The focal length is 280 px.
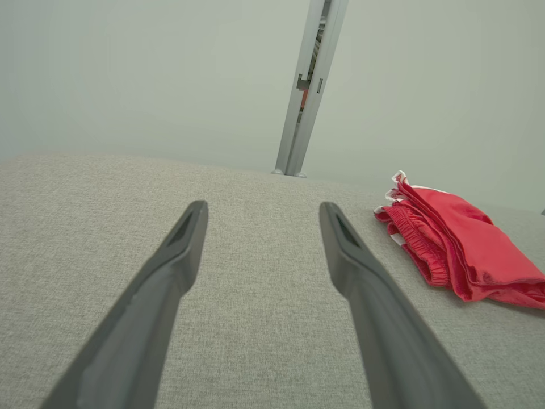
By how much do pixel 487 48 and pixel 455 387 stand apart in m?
0.907

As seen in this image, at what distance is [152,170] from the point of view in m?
0.400

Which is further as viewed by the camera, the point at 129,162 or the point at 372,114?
the point at 372,114

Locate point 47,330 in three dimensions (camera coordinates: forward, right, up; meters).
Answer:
(0.180, -0.157, -0.088)

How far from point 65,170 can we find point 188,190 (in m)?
0.175

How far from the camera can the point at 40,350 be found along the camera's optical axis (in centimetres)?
16.9

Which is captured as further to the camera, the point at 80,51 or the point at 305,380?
the point at 80,51

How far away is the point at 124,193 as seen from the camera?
12.90 inches

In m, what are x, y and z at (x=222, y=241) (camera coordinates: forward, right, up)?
(0.286, -0.051, -0.038)

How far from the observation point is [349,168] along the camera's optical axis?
824mm

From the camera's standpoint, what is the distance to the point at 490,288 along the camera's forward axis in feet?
0.909

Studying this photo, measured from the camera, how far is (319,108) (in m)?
0.719

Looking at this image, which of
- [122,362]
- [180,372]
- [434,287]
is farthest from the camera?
[434,287]

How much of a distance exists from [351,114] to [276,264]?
58.6 centimetres

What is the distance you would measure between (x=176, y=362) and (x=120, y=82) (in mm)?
676

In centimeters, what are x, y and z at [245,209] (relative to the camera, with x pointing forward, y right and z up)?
(34.4, -3.3, -0.6)

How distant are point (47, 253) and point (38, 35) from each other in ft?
2.071

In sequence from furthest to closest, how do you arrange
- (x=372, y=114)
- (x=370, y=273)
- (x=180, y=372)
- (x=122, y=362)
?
(x=372, y=114) → (x=180, y=372) → (x=370, y=273) → (x=122, y=362)

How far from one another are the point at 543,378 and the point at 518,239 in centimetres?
27.0

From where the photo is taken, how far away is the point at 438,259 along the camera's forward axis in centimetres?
29.1

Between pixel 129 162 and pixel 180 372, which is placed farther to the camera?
pixel 129 162

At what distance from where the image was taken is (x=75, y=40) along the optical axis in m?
0.573

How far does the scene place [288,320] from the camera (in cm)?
22.8
